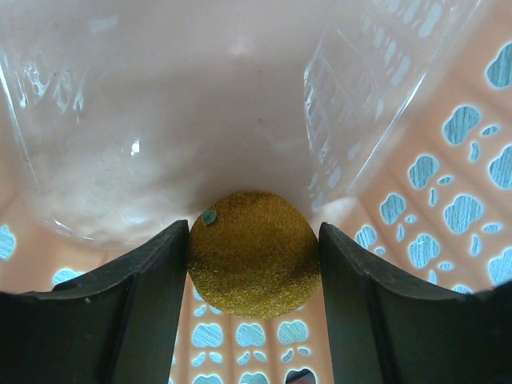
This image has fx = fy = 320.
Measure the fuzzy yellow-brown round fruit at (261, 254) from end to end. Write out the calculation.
True span ≈ 5.4 cm
Edges: (189, 249), (318, 259)
Span in the image = sqrt((318 - 189)^2 + (259 - 249)^2) = 129 px
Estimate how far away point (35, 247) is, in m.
0.143
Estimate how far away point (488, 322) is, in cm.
4.4
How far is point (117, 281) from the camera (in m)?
0.078
